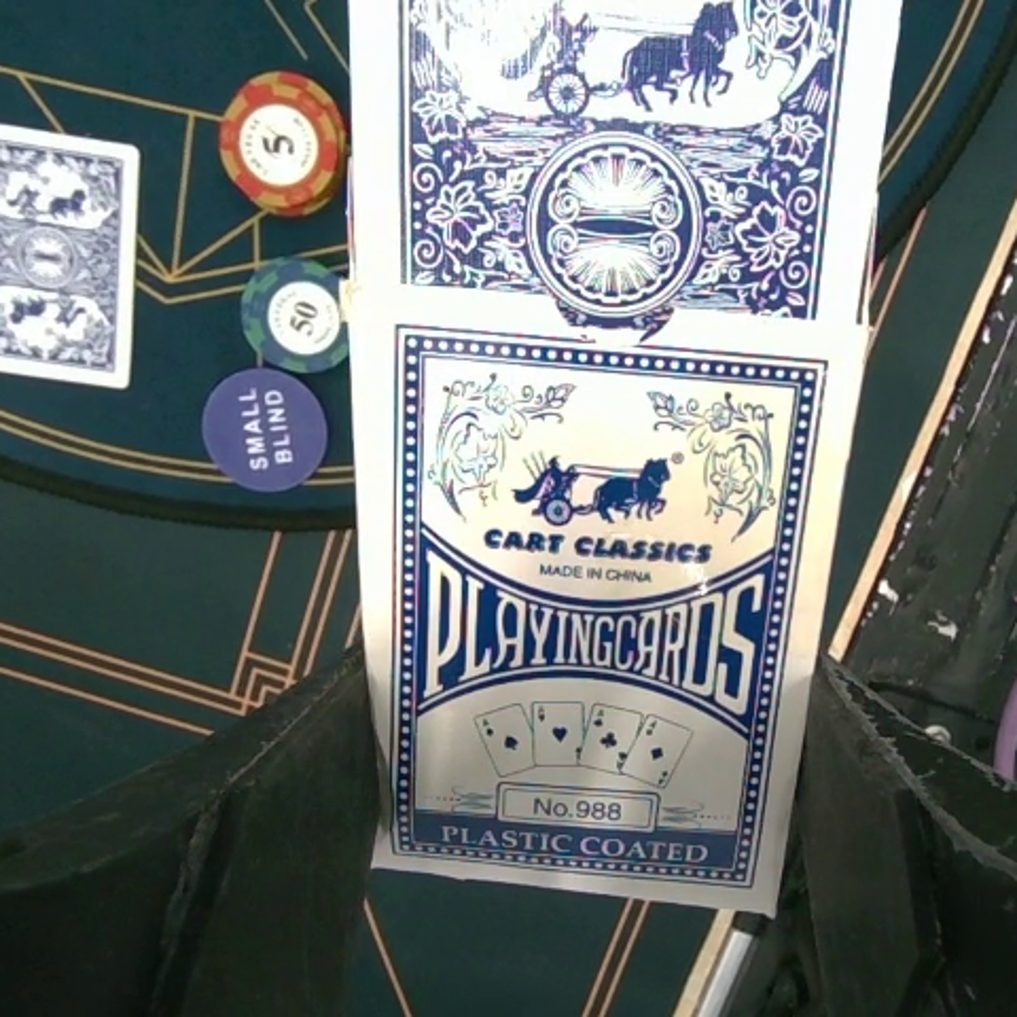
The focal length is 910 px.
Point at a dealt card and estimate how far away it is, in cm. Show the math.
Location: (47, 185)
Opposite edges: (39, 377), (48, 131)
Size in pixels = √((48 - 39)² + (377 - 131)²) = 246 px
True size ≈ 8.9 cm
Depth = focal length × true size / size in pixels = 910 × 8.9 / 246 = 32.9 cm
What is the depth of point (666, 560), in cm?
12.2
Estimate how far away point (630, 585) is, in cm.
12.3
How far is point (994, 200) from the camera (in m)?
0.351
